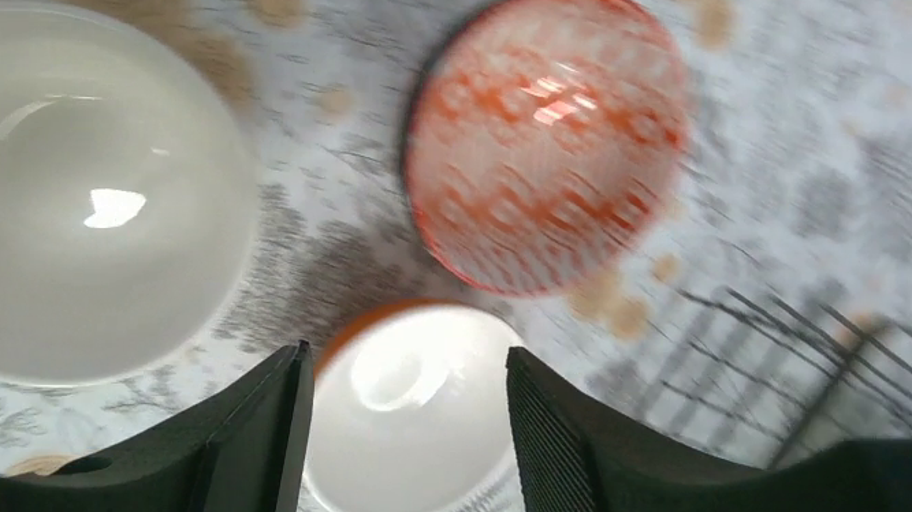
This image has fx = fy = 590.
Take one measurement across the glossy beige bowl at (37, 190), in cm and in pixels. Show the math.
Actual span ≈ 11.8 cm
Edge pixels: (45, 4), (45, 384)
Apparent span = 384 − 4 = 380 px
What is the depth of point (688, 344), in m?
0.407
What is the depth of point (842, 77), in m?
0.370
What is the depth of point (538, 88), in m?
0.256
